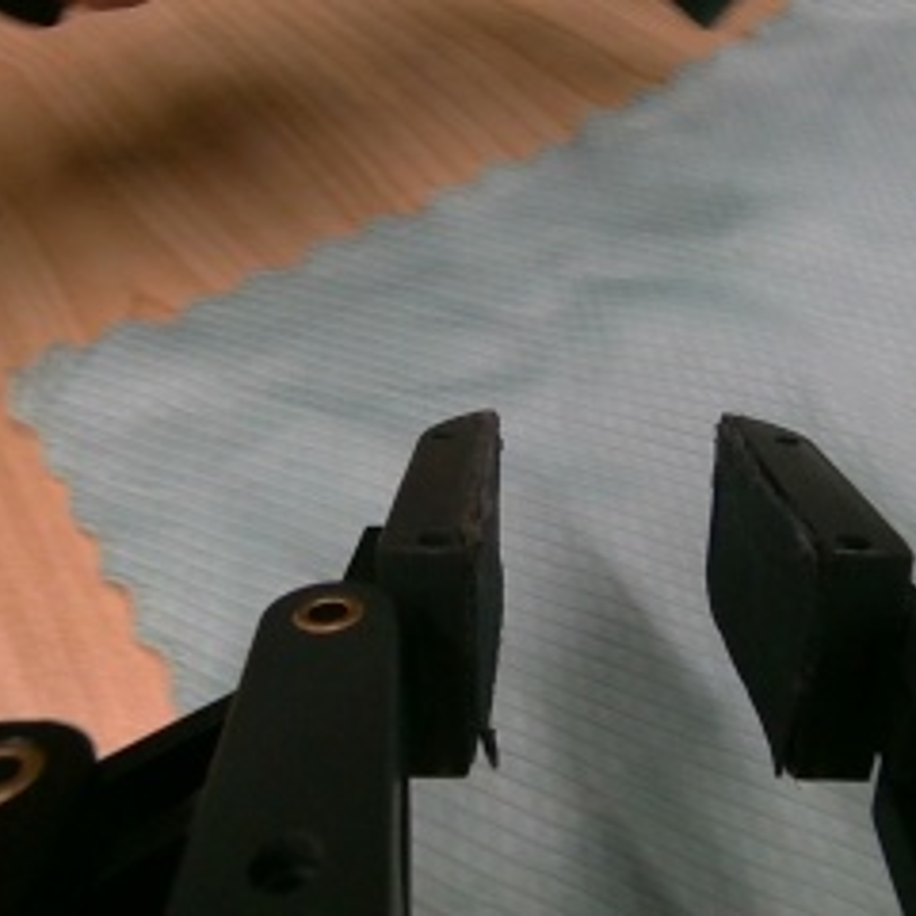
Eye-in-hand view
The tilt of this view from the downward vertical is 34°.
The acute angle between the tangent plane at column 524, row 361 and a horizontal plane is 0°.
